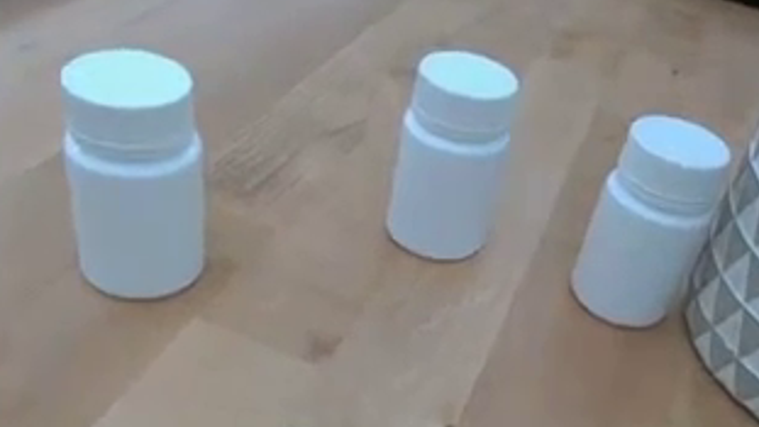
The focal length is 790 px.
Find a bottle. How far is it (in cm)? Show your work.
Location: (133, 140)
Edges: (123, 49), (146, 296)
Size in the image = √((146 − 123)² + (296 − 49)²) = 248 px
Physical size ≈ 7.7 cm
Depth = focal length × physical size ÷ size in the image = 790 × 7.7 ÷ 248 = 24.5 cm
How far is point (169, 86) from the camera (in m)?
0.23
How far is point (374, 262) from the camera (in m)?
0.30
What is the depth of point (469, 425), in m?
0.25
